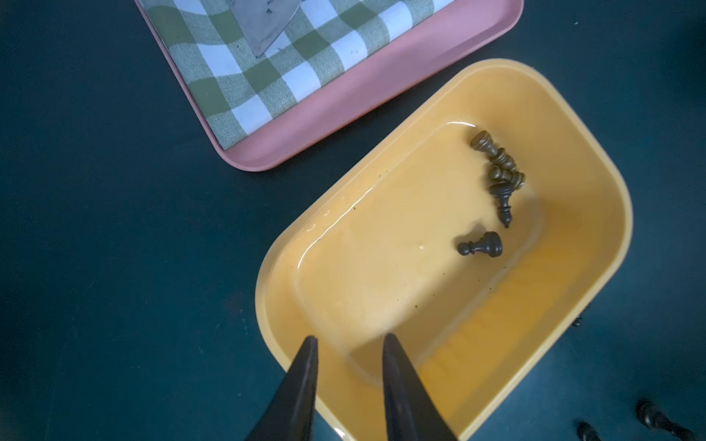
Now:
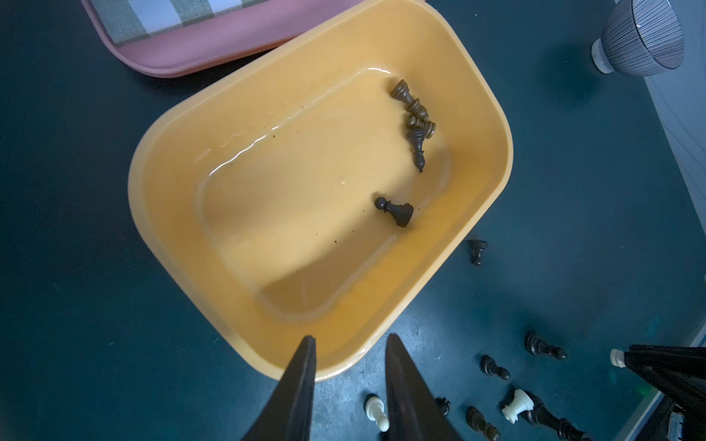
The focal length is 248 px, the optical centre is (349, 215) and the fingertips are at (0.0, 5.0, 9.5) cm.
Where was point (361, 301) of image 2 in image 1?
[447, 374]
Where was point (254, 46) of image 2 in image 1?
[336, 127]
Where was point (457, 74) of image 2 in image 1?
[554, 130]
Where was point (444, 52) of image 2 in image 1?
[539, 106]
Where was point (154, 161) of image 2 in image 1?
[272, 260]
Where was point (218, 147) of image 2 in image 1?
[311, 229]
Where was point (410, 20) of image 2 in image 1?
[500, 82]
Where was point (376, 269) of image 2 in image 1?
[458, 335]
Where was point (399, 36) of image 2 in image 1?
[483, 93]
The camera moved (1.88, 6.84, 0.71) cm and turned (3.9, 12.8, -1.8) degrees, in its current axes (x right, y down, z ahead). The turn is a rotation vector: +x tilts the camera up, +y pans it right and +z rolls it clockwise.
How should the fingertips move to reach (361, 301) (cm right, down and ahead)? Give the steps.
In image 1: (447, 374)
Lens distortion: small
Corrected for the turn = (447, 374) rotated by (-3.9, -12.8, 1.8) degrees = (385, 391)
Disparity in y = 391 - 301 = 90 px
Pixels from centre = 391 - 215 = 176 px
Depth = (focal length * move down - pixels from centre * move ahead) / disparity = (248 * 6.84 - 176 * 0.71) / 90 = (1696.32 - 124.96) / 90 = 1571.36 / 90 = 17.5 cm
Right of the camera: about 0.8 cm
Down from the camera: about 5.8 cm
From the fingertips = (right, down, depth) - fingertips = (0.8, 5.8, 17.5) - (0.0, 5.0, 9.5) = (0.8, 0.8, 8.0) cm
Between the fingers? no
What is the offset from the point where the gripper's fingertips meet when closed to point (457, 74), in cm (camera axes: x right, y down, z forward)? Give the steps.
In image 1: (554, 130)
Lens distortion: small
Corrected for the turn = (554, 130) rotated by (-3.9, -12.8, 1.8) degrees = (473, 163)
Disparity in y = 163 - 74 = 89 px
Pixels from centre = 163 - 215 = -52 px
Depth = (focal length * move down - pixels from centre * move ahead) / disparity = (248 * 6.84 - (-52) * 0.71) / 89 = (1696.32 - (-36.92)) / 89 = 1733.24 / 89 = 19.5 cm
Right of the camera: about 8.5 cm
Down from the camera: about -10.4 cm
From the fingertips = (right, down, depth) - fingertips = (8.5, -10.4, 19.5) - (0.0, 5.0, 9.5) = (8.5, -15.4, 10.0) cm
Between the fingers? no
